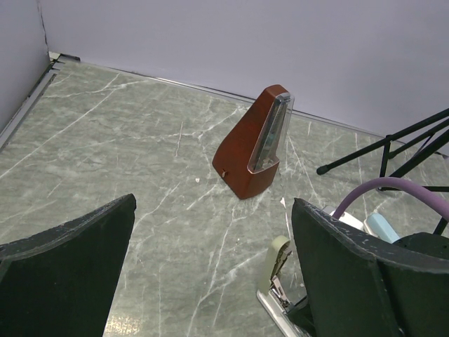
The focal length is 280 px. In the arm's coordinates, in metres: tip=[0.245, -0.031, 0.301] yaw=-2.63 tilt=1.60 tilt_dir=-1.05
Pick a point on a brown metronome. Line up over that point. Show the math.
Brown metronome: pixel (245, 161)
Spot straight below the gripper: (151, 321)
Error right in the image ≈ 0.109 m
Error up in the image ≈ 0.243 m
Image right, in the arm's axes = (cos(yaw), sin(yaw)) = (cos(-2.63), sin(-2.63)) = (-0.872, -0.490)
Image up, in the arm's axes = (-sin(yaw), cos(yaw)) = (0.490, -0.872)
Move = error right · image right + error up · image up = 0.109 · (-0.872, -0.490) + 0.243 · (0.490, -0.872) = (0.024, -0.265) m
New position = tip + move = (0.245, -0.031) + (0.024, -0.265) = (0.269, -0.296) m
Length of the move = √(0.024² + (-0.265)²) = 0.266 m
Lined up already (within 0.02 m)? 0.266 ≥ 0.02, so no
